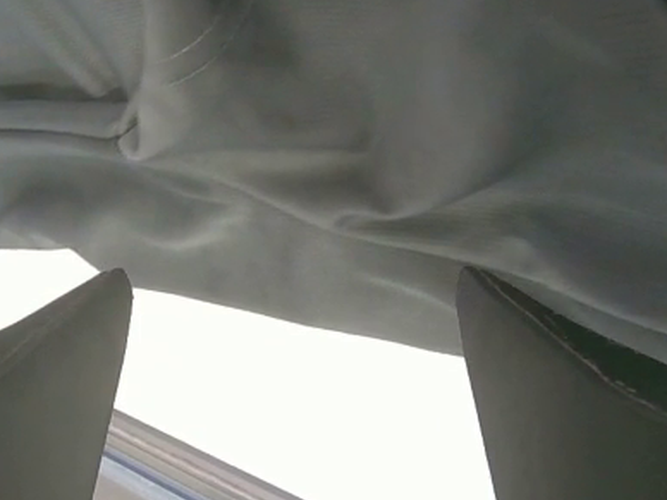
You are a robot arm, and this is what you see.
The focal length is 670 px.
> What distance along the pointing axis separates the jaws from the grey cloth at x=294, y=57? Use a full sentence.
Moving straight along its axis, the tool tip reaches the level of the grey cloth after 59 mm.
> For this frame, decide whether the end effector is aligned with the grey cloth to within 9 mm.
no
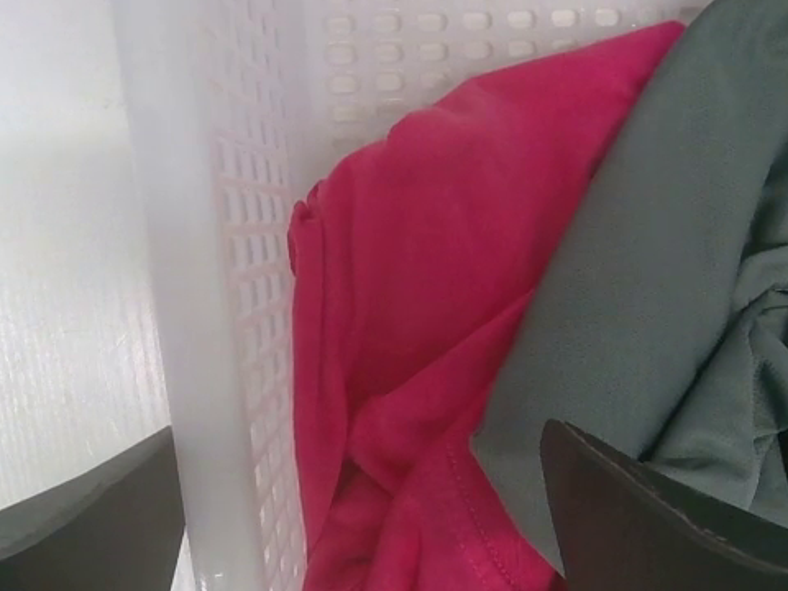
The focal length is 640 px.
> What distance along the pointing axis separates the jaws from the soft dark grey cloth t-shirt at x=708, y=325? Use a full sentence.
Moving straight along its axis, the tool tip reaches the level of the soft dark grey cloth t-shirt after 44 mm.
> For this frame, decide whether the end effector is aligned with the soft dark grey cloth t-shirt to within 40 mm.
no
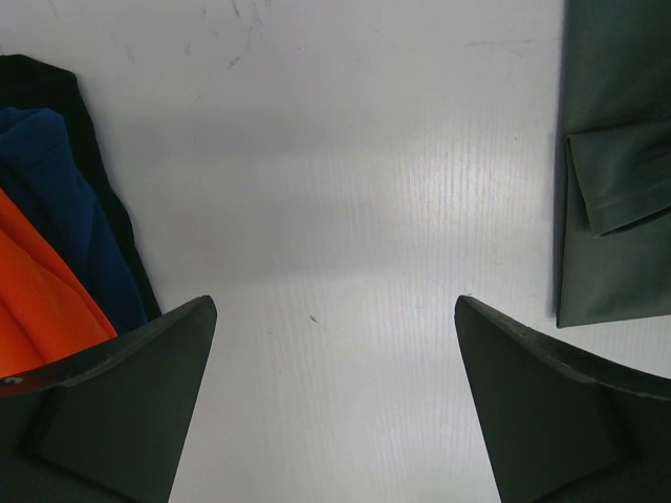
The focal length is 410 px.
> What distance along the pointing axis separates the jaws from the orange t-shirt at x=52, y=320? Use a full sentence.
Moving straight along its axis, the tool tip reaches the level of the orange t-shirt after 15 mm.
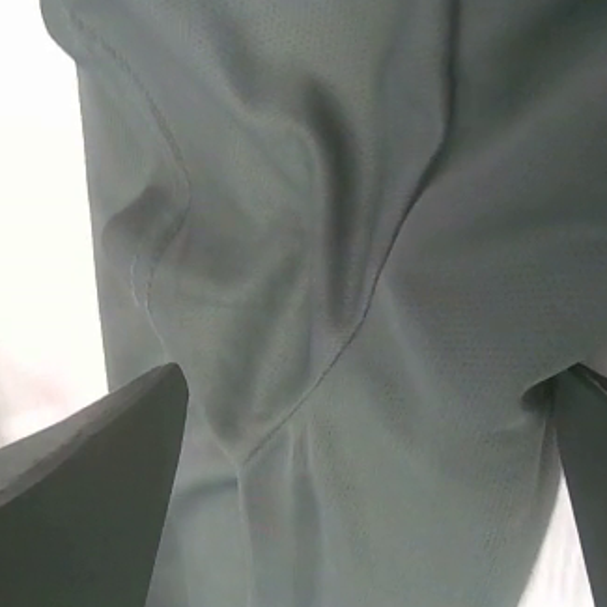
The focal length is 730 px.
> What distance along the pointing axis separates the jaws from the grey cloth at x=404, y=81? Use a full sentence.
Moving straight along its axis, the tool tip reaches the level of the grey cloth after 41 mm.
